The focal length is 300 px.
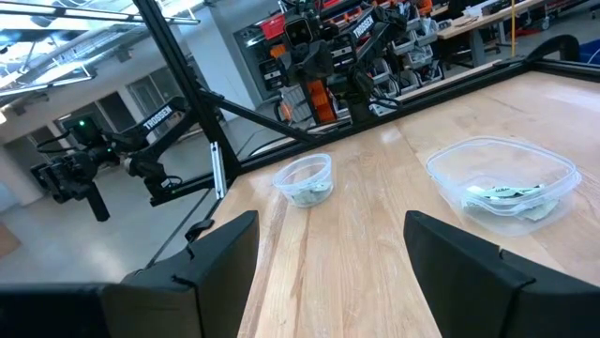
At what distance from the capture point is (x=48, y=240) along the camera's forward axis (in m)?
4.047

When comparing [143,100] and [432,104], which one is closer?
[432,104]

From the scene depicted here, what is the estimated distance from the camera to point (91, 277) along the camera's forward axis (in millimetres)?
2538

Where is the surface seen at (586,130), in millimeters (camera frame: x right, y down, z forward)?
(363, -52, 384)

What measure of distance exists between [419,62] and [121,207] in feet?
13.264

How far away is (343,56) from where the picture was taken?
1.956 ft

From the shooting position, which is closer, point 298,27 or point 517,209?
point 517,209

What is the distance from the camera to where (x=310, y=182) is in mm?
475

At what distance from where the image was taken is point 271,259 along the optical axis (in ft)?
1.350

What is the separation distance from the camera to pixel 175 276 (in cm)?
6.1

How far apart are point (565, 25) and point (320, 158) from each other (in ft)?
14.190

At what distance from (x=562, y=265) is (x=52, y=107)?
6.085m

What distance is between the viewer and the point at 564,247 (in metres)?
0.256

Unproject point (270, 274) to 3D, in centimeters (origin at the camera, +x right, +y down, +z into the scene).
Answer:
(-3.9, 13.1, 38.4)

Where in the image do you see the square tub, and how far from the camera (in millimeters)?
[500,188], 346 millimeters

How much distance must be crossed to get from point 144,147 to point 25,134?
17.707 ft

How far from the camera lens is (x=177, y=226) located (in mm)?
2792
